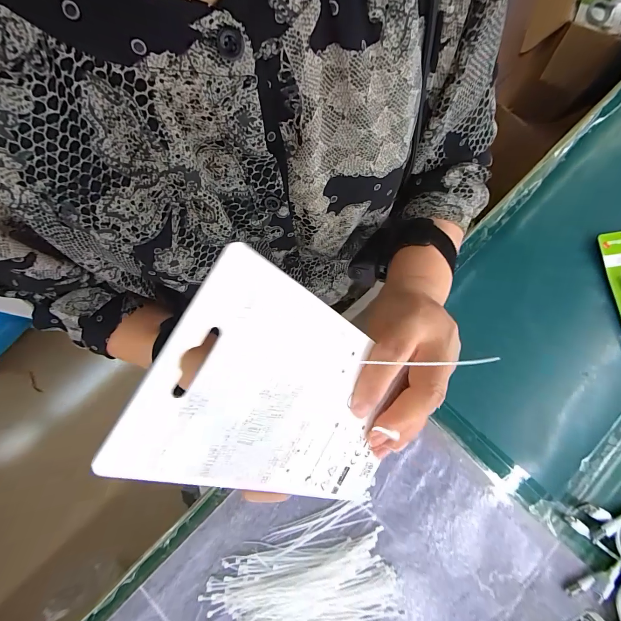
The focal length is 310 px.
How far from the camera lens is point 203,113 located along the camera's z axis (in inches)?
6.38

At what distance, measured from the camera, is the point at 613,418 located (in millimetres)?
367

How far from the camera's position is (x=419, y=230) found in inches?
13.26

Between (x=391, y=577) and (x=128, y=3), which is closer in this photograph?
(x=128, y=3)

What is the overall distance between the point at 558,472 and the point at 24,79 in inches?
21.46

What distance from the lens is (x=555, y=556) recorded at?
0.336 meters

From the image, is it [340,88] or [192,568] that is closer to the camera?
[340,88]

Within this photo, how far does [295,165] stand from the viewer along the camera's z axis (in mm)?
200

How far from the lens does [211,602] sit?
0.309 m

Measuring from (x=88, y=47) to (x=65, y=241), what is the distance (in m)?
0.121

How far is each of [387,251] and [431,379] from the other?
0.206 metres

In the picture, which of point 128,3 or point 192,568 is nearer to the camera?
point 128,3

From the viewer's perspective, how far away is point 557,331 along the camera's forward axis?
395 millimetres

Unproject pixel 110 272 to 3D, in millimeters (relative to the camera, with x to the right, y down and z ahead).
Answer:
(-166, -31, 255)

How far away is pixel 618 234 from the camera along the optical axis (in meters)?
0.404

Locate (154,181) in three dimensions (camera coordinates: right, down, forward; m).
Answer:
(-0.092, -0.076, 0.181)

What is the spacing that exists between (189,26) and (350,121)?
0.094 meters

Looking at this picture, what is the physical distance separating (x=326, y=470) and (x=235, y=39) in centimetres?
23.6

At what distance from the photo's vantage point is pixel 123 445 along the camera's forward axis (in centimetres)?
11.5

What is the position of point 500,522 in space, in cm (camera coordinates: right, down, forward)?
(20.9, 23.4, 34.0)

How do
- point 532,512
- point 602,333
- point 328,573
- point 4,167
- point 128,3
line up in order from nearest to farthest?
point 128,3, point 4,167, point 328,573, point 532,512, point 602,333

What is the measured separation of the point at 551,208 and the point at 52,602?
1494 millimetres

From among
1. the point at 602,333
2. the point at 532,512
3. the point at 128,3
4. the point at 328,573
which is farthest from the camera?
the point at 602,333
